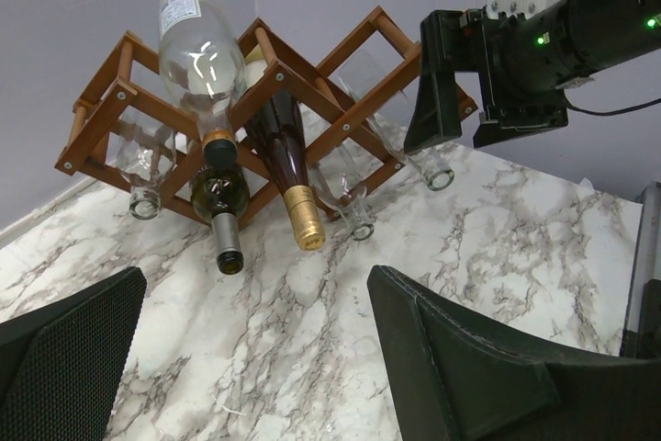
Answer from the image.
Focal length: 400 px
Best lateral move for the gripper to line up with the wine rack at 110,94: left.
The side of the image the wine rack at 110,94 must move toward to reach the wine bottle at 273,128 is the right.
